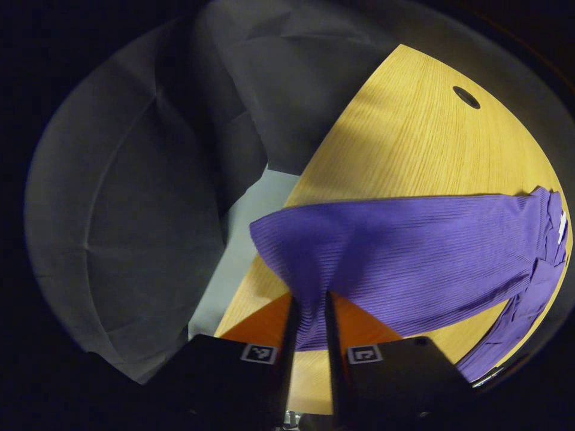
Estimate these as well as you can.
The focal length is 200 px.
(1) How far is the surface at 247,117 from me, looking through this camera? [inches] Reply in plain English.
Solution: In camera coordinates, the surface at 247,117 has a depth of 17 in.
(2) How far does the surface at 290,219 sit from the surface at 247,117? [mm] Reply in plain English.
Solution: The vector from the surface at 247,117 to the surface at 290,219 has a length of 434 mm.
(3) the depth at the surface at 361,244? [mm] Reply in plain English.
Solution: The z-distance from the camera to the surface at 361,244 is 113 mm.
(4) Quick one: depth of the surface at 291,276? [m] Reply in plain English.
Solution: The range from the camera to the surface at 291,276 is 0.12 m.
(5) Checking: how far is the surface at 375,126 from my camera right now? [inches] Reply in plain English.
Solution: The distance between the lens and the surface at 375,126 is 5 in.
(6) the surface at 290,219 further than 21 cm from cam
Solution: No.
